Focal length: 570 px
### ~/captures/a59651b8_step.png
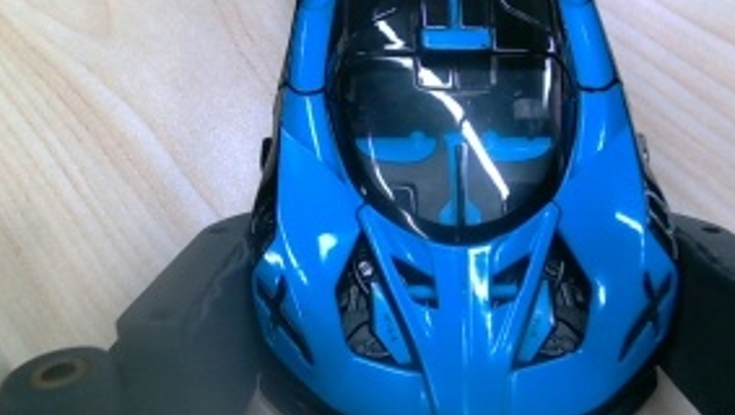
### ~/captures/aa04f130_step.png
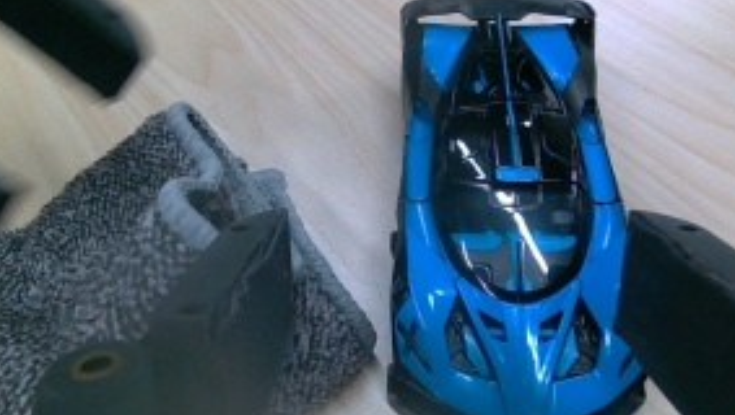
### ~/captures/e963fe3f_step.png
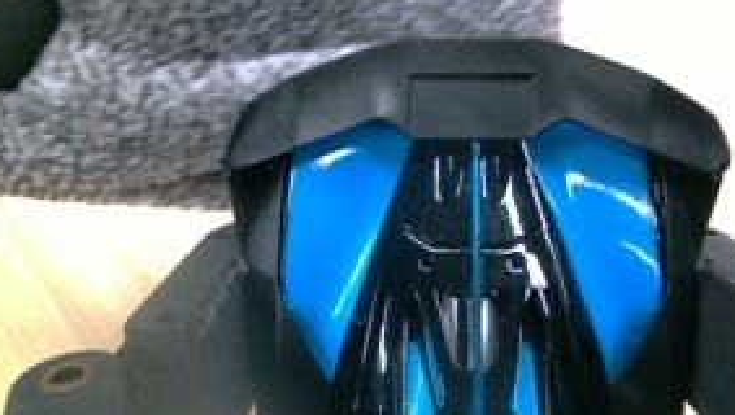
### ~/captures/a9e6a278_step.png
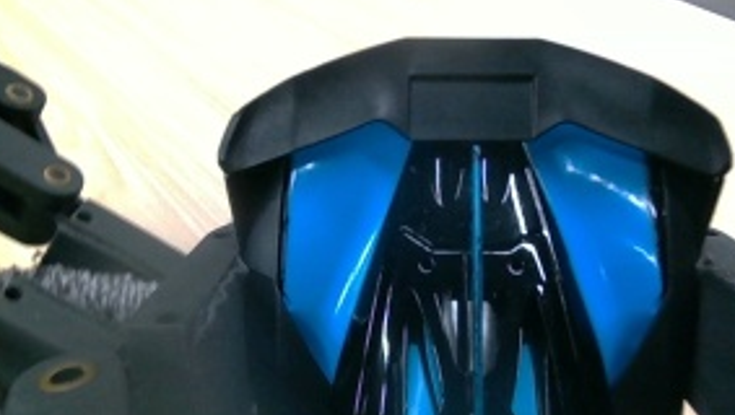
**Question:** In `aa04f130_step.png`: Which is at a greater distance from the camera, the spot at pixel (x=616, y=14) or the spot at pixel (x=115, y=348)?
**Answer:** the spot at pixel (x=616, y=14)

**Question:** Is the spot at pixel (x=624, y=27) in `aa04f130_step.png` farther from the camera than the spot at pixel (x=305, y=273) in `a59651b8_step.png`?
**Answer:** yep

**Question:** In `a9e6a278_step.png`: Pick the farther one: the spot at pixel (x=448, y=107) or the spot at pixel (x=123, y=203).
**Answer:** the spot at pixel (x=123, y=203)

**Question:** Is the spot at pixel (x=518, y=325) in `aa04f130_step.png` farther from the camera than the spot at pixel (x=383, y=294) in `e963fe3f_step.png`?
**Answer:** yep

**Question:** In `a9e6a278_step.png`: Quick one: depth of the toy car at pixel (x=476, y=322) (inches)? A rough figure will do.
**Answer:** 3 inches

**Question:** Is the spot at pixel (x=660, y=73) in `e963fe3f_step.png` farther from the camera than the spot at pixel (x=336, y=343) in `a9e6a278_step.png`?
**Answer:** yep

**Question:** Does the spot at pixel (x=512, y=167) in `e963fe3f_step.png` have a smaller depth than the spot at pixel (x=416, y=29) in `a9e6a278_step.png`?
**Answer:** yep

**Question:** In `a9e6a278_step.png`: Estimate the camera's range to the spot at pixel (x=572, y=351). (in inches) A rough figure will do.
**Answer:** 3 inches

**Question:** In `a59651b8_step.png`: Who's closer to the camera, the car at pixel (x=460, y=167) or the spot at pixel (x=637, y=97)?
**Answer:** the car at pixel (x=460, y=167)

